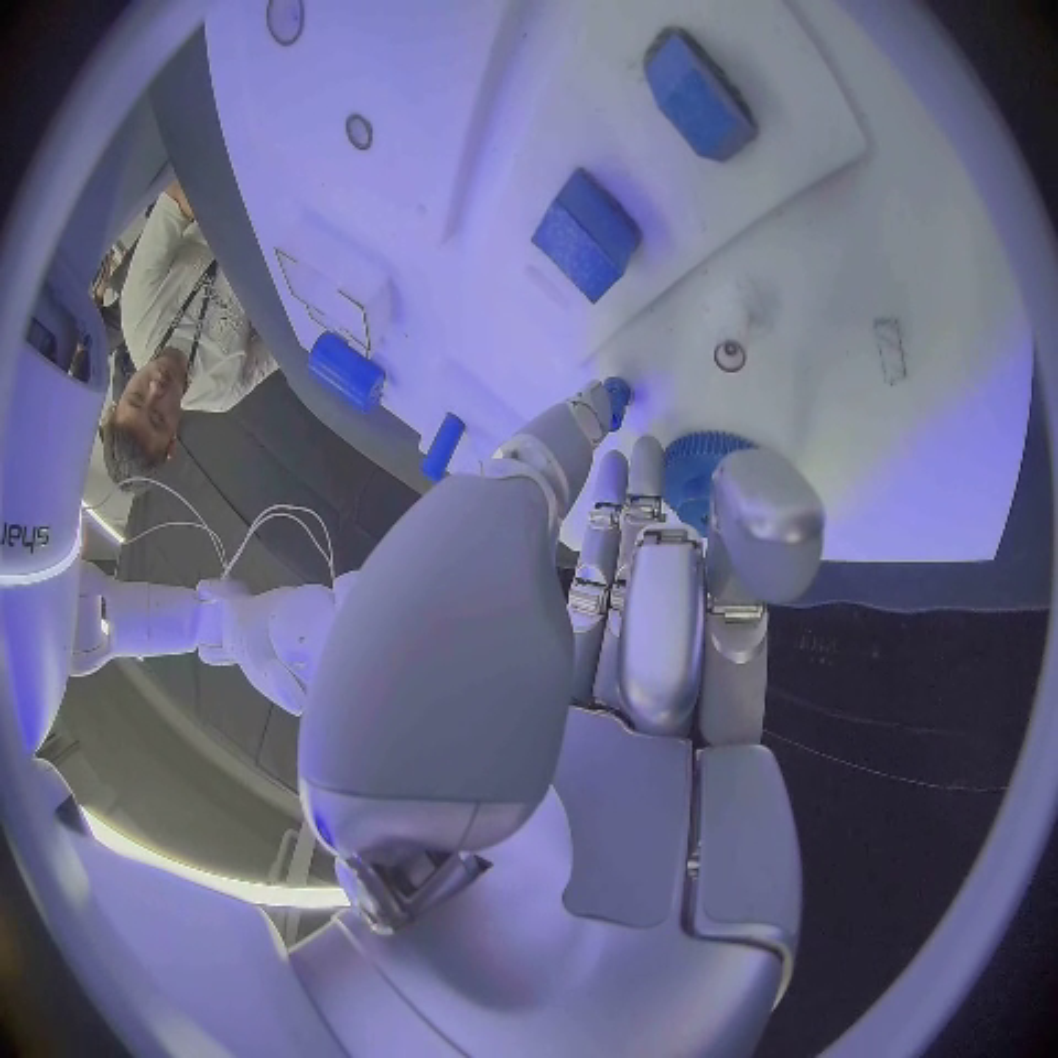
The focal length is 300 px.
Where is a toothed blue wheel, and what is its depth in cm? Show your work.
Pixel: (693, 461)
Opposite edges: (675, 509), (719, 433)
Size in the image = sqrt((719 - 675)^2 + (509 - 433)^2) = 88 px
Actual size ≈ 3.5 cm
Distance from the camera = focal length * actual size / size in the image = 300 * 3.5 / 88 = 11.9 cm
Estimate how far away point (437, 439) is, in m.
0.194
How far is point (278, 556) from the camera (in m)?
1.009
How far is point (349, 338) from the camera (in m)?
0.182
